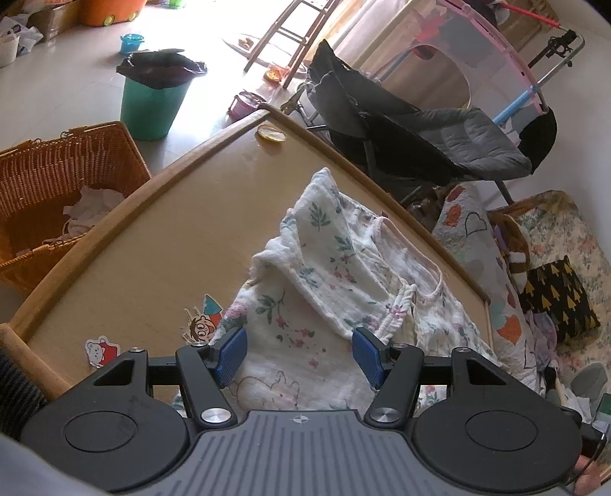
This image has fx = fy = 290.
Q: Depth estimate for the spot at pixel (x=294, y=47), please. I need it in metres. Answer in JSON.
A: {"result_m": 1.701}
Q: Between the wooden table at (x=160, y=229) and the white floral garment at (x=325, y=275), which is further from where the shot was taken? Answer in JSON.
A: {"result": "white floral garment"}
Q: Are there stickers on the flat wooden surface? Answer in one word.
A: Yes
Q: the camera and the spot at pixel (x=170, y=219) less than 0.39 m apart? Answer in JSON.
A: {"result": true}
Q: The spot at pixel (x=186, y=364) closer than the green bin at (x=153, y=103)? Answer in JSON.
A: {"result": true}
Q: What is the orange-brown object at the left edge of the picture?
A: It is a woven basket with some pale cloth inside.
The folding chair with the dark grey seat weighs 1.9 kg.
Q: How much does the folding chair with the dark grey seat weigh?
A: The folding chair weighs 1.9 kg.
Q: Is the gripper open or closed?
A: It is open.
